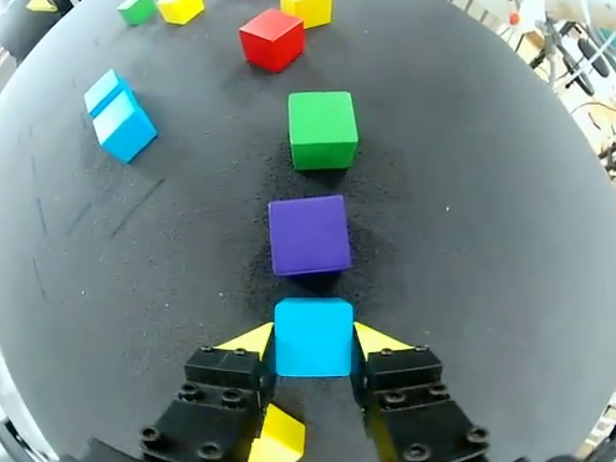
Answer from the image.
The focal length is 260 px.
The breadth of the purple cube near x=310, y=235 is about 30 millimeters.
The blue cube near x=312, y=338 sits 99 millimeters from the camera.
